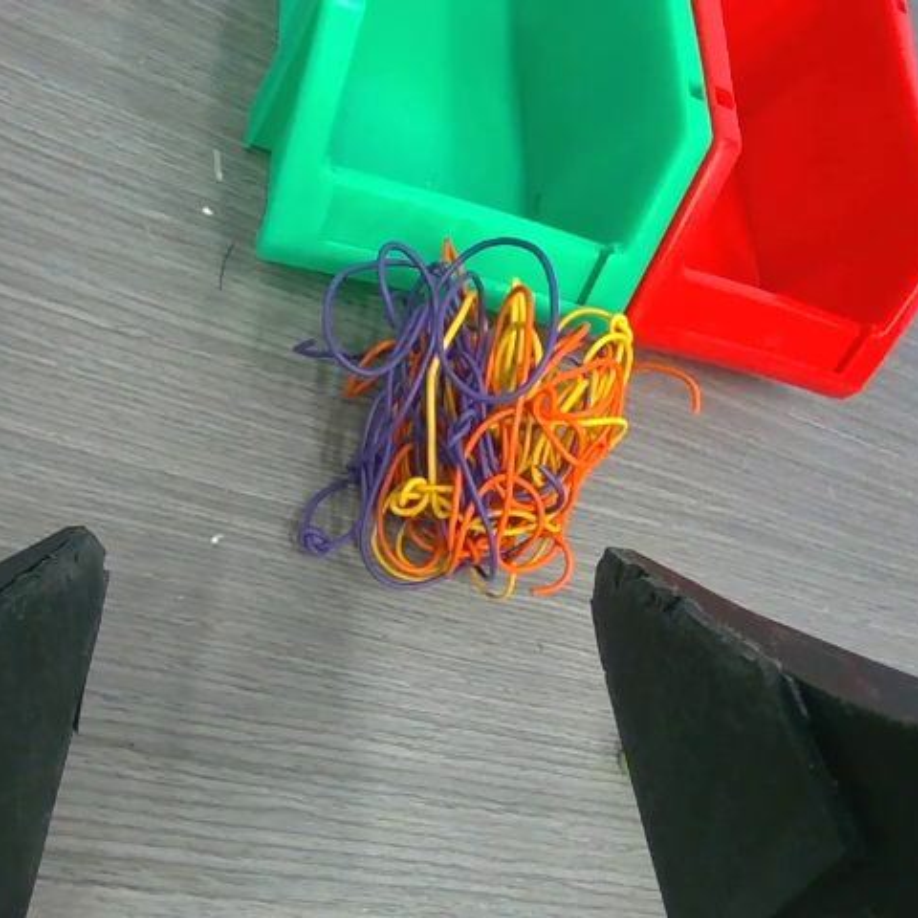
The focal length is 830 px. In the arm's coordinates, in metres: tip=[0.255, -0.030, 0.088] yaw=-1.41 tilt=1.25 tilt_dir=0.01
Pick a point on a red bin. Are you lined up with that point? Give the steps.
Red bin: at (817, 234)
Going straight down, the gripper lands at: (223, 624)
Offset right in the picture ≈ 0.226 m
Offset up in the picture ≈ 0.165 m
Picture right, in the arm's axes = (cos(yaw), sin(yaw)) = (cos(-1.41), sin(-1.41)) = (0.160, -0.987)
Picture up, in the arm's axes = (-sin(yaw), cos(yaw)) = (0.987, 0.160)
Move = offset right × picture right + offset up × picture up = 0.226 × (0.160, -0.987) + 0.165 × (0.987, 0.160) = (0.199, -0.197) m
Target = tip + move = (0.255, -0.030) + (0.199, -0.197) = (0.454, -0.227) m
Length of the move = √(0.199² + (-0.197)²) = 0.280 m
Lined up (within 0.02 m)? 0.280 ≥ 0.02, so no
